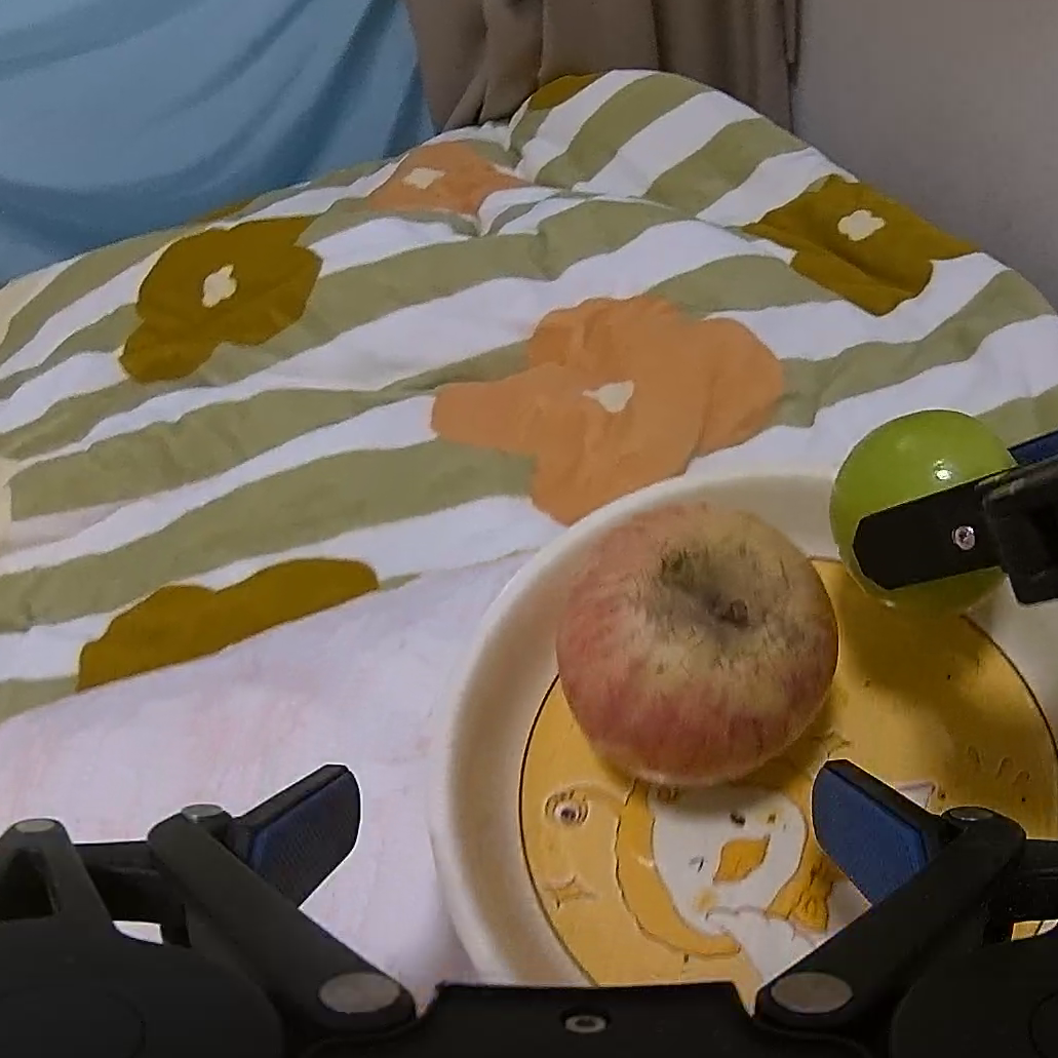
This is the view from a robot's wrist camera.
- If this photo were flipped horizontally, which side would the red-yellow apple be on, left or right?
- Left
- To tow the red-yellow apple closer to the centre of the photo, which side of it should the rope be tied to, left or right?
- Left
